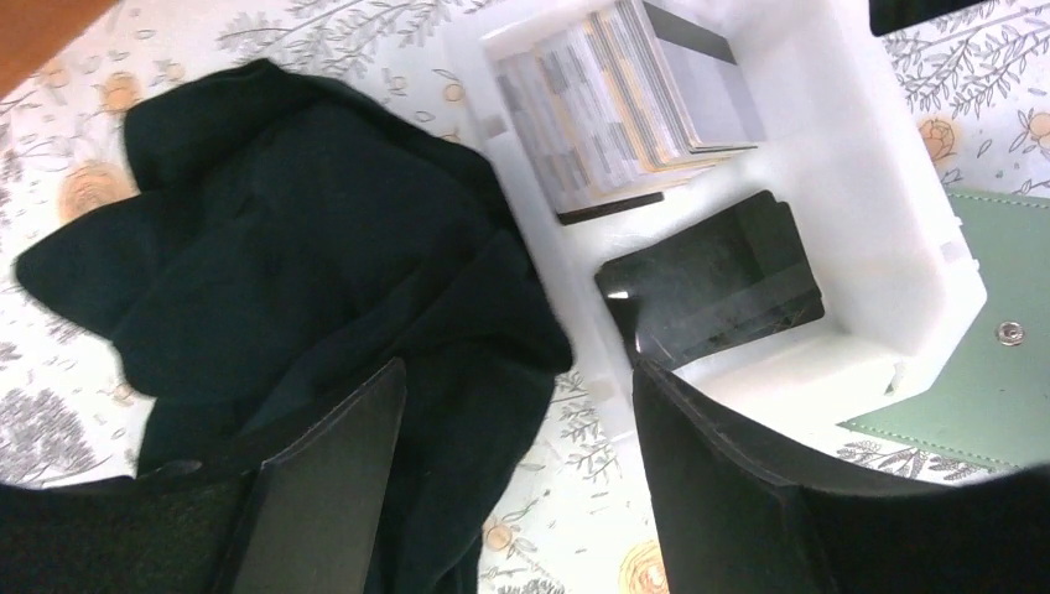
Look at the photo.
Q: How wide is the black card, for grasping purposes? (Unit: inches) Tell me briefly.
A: Roughly 2.3 inches.
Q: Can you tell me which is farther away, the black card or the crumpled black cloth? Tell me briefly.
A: The farther one is the black card.
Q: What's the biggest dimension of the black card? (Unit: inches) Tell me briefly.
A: Approximately 3.4 inches.
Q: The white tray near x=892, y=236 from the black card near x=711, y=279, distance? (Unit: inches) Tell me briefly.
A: Estimated: 2.9 inches.
